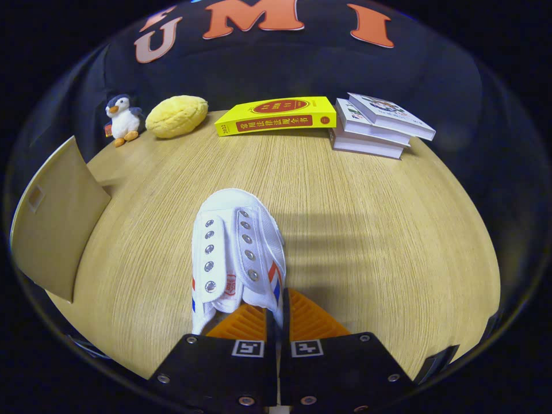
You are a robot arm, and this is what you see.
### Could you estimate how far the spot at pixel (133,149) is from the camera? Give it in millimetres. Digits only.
411

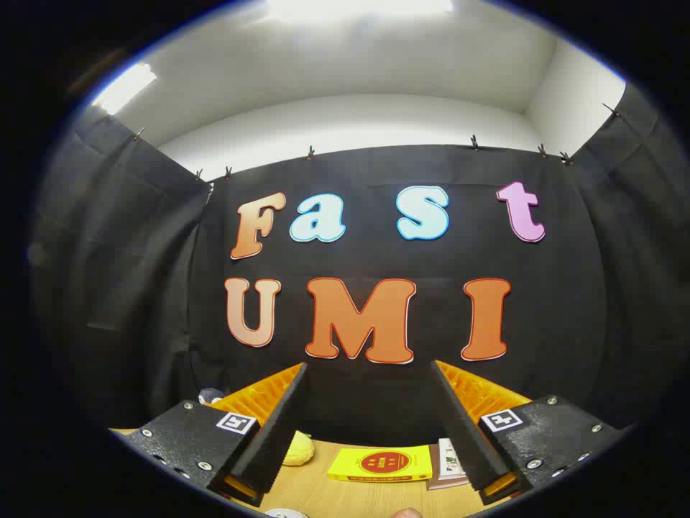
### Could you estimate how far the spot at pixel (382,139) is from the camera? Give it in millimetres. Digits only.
1128

